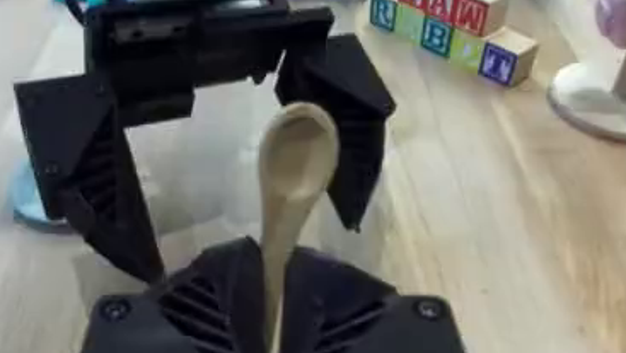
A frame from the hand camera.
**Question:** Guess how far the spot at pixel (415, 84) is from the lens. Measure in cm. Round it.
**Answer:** I'd say 52 centimeters.

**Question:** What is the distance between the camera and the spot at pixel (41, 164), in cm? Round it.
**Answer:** Somewhere near 25 centimeters.

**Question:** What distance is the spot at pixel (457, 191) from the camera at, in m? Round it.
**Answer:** About 0.41 meters from the camera.

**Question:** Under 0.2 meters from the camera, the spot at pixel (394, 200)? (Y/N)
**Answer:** N.

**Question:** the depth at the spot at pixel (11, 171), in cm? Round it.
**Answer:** The depth is 41 centimeters.

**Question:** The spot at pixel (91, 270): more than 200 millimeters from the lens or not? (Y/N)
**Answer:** Y.

